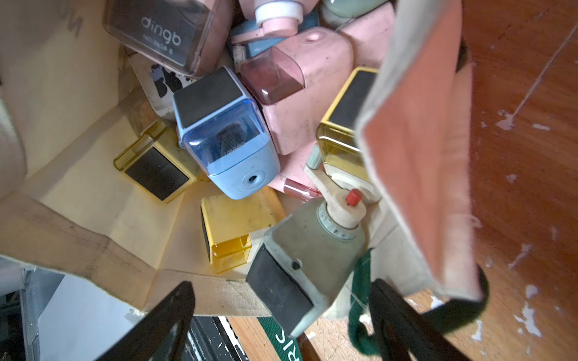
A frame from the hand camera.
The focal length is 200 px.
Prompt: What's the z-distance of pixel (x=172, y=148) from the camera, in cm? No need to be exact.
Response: about 18 centimeters

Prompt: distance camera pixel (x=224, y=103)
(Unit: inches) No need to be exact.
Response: about 5 inches

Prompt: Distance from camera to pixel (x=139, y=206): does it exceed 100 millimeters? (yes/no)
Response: yes

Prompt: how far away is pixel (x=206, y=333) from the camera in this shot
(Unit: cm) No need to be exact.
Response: about 27 centimeters

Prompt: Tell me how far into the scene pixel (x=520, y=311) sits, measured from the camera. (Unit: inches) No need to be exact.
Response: about 6 inches

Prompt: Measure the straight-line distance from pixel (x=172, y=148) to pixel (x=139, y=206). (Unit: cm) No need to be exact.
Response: about 6 centimeters

